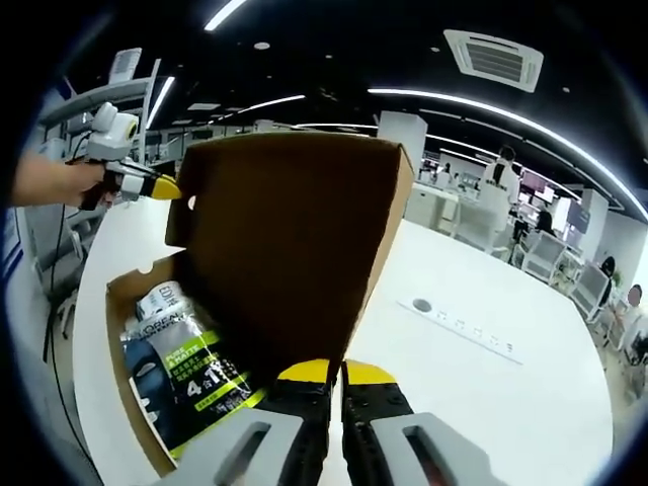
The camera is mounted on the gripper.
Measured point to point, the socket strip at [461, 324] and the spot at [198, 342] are 0.419 m apart.
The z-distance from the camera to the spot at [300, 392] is 0.074 m.
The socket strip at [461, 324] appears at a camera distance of 0.347 m.
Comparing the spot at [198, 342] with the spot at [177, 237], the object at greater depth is the spot at [177, 237].
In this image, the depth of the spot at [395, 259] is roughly 0.555 m.
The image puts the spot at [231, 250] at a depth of 0.208 m.
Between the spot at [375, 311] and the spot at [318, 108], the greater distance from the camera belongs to the spot at [318, 108].
